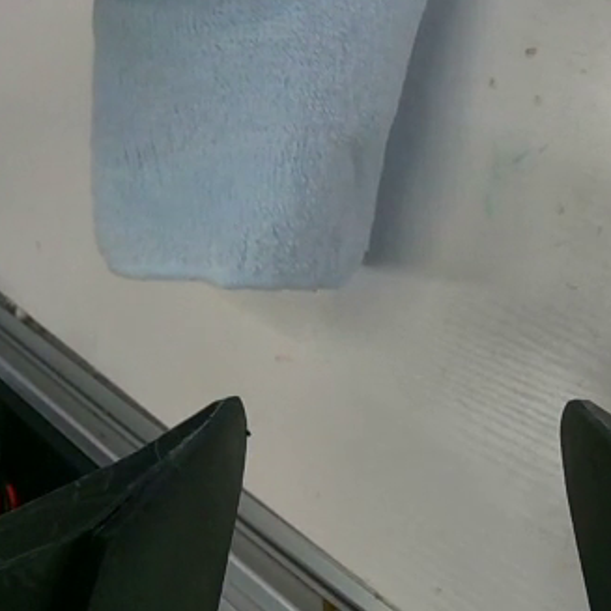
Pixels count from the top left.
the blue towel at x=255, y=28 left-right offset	3.7 centimetres left
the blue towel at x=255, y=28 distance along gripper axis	9.2 centimetres
